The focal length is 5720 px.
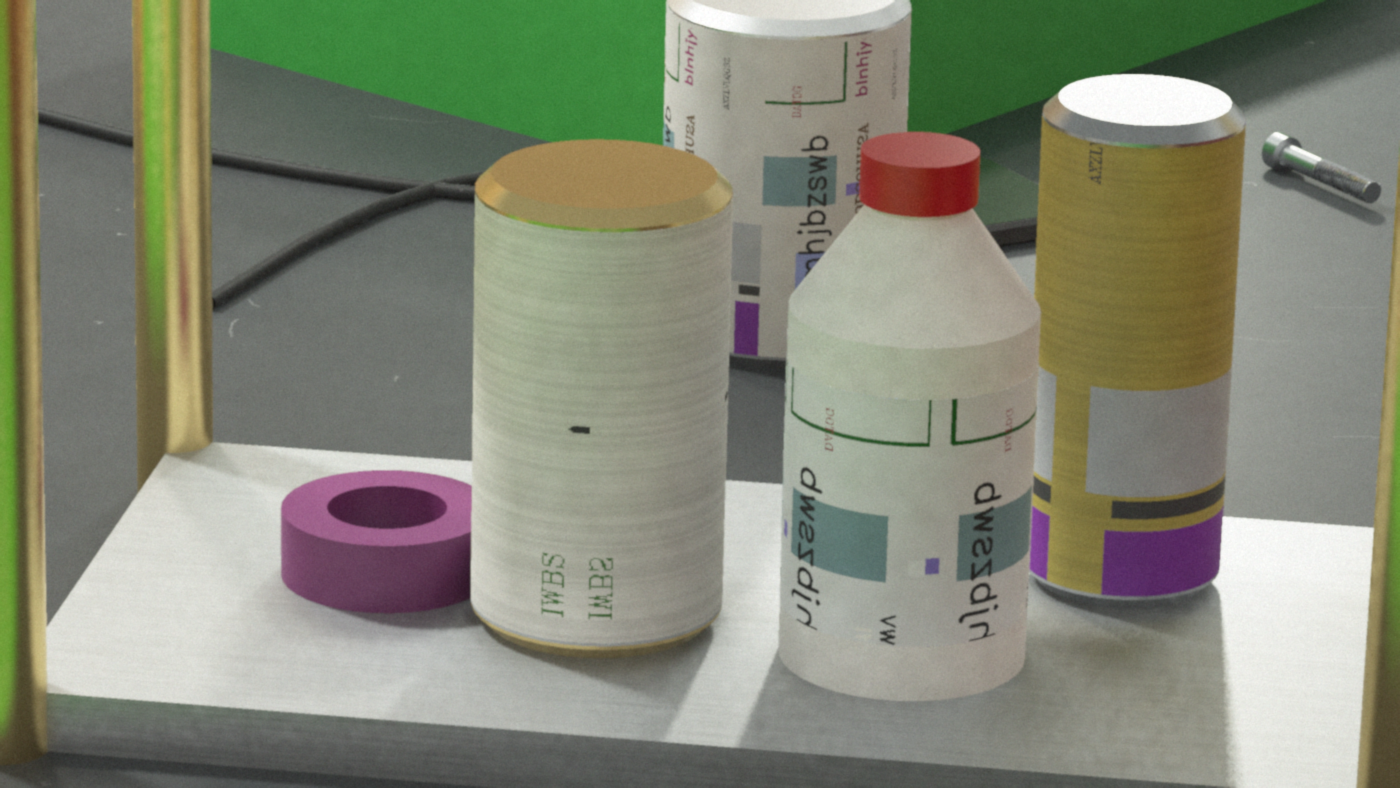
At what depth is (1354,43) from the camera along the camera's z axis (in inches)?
82.13

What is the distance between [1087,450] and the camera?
1.502 metres

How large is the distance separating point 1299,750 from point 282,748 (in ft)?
0.838

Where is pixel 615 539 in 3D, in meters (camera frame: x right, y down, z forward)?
(-0.022, 0.037, 1.462)

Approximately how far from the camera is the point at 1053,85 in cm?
201.3

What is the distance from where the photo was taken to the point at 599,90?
6.332ft

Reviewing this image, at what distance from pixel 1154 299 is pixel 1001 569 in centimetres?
8.6

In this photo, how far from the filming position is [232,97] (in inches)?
78.37

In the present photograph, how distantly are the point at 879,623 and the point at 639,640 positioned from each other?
0.217 ft

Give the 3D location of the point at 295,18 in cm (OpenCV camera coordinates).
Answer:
(-14.2, -13.2, 201.5)

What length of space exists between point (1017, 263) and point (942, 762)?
1.452ft

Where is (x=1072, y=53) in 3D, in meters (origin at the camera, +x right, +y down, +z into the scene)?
(0.131, -0.120, 2.018)

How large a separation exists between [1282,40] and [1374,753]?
2.398ft

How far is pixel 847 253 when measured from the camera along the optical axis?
143.8cm

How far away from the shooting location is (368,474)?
154.6 cm

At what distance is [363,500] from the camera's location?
5.044ft

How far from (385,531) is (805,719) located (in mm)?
134

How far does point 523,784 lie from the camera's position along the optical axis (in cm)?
143.7
